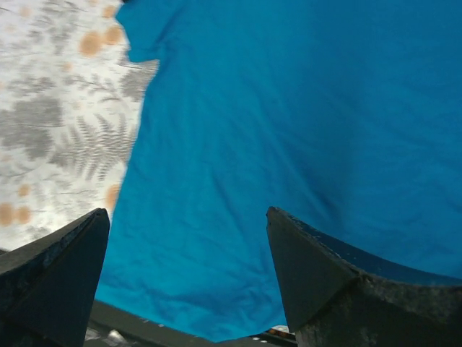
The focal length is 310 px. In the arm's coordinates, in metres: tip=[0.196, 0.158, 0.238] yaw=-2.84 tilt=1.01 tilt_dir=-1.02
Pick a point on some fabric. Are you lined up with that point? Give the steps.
Fabric: pixel (316, 117)
Where the gripper would land if lowered vertically: (261, 209)
Offset right in the picture: about 0.064 m
Offset up in the picture: about 0.104 m
Picture right, in the arm's axes = (cos(yaw), sin(yaw)) = (cos(-2.84), sin(-2.84)) = (-0.955, -0.297)
Picture up, in the arm's axes = (-sin(yaw), cos(yaw)) = (0.297, -0.955)
Move = offset right * picture right + offset up * picture up = 0.064 * (-0.955, -0.297) + 0.104 * (0.297, -0.955) = (-0.030, -0.118) m
Goal = tip + move = (0.196, 0.158) + (-0.030, -0.118) = (0.166, 0.040) m
Length of the move = sqrt((-0.030)^2 + (-0.118)^2) = 0.122 m
Lined up (within 0.02 m)? 0.122 >= 0.02, so no
